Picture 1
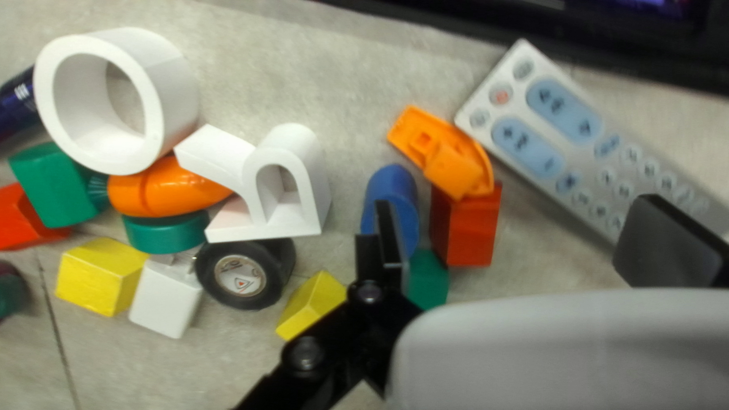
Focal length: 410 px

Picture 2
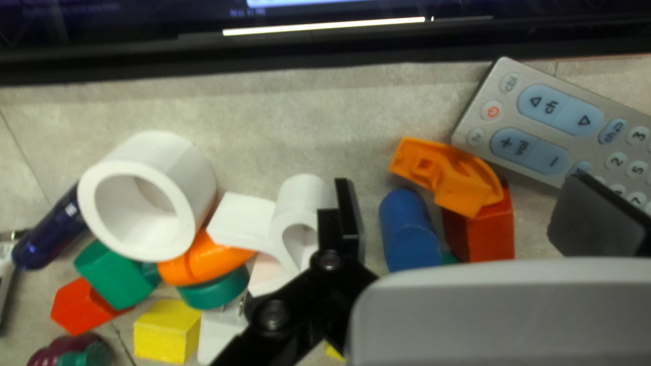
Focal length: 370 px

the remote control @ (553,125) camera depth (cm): 17.7
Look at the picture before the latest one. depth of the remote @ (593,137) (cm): 19.6
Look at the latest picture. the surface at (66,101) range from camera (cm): 20.3
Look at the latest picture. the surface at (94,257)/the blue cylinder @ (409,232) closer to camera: blue cylinder @ (409,232)
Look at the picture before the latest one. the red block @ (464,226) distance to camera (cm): 21.7
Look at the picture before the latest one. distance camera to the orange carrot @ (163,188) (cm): 21.6
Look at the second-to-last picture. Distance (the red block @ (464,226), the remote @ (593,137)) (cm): 7.4
